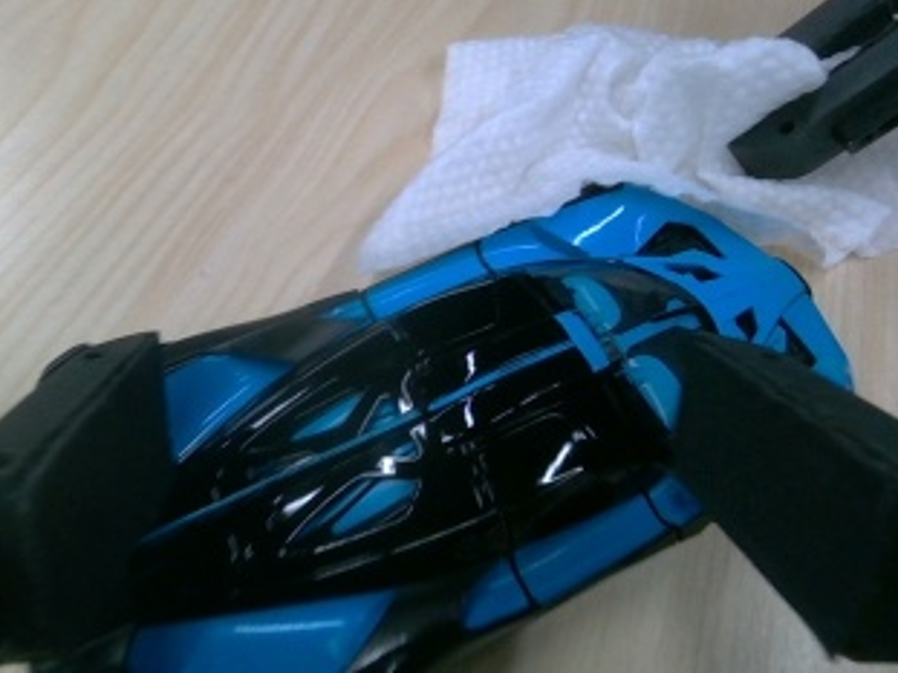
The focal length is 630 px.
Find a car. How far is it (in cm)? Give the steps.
Position in the image: (423, 423)
Endpoints: (401, 275), (524, 614)
Size in the image = √((524 − 401)² + (614 − 275)²) = 361 px
Actual size ≈ 5.4 cm
Distance = focal length × actual size / size in the image = 630 × 5.4 / 361 = 9.4 cm
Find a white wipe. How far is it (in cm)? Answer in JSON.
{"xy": [602, 102], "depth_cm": 16.1}
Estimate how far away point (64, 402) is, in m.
0.07
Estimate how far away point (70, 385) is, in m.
0.08
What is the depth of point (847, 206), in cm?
15.5
